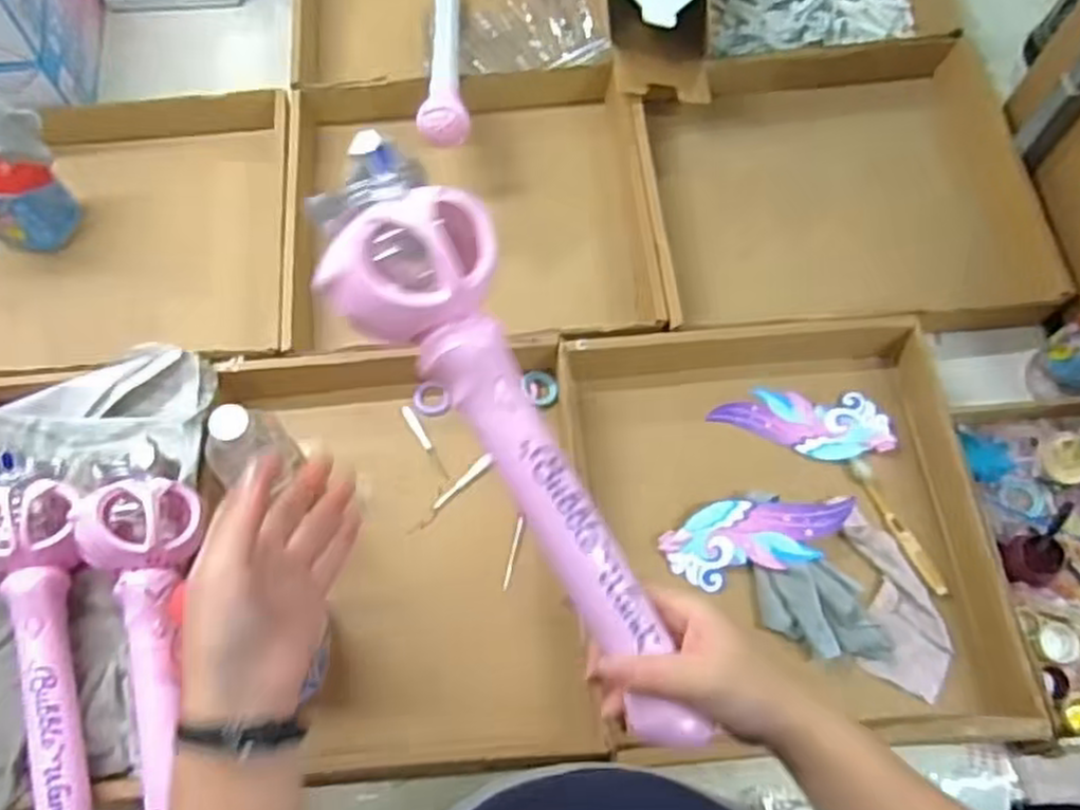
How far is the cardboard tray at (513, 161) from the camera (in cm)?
86.8
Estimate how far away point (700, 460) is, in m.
0.692
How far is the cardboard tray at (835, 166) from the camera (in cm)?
85.1
